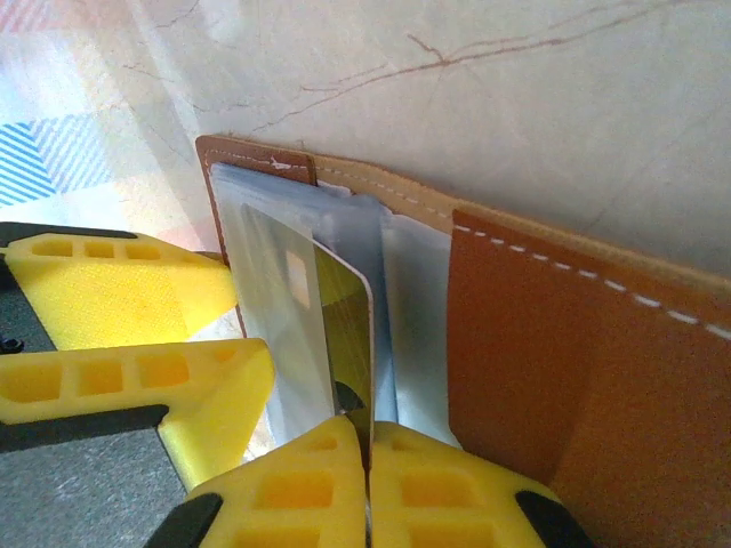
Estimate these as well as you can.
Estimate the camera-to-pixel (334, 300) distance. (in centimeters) ~9 cm
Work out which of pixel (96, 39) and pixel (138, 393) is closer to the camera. pixel (138, 393)
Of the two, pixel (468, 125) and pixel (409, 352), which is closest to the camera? pixel (468, 125)
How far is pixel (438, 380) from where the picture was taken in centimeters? ~9 cm
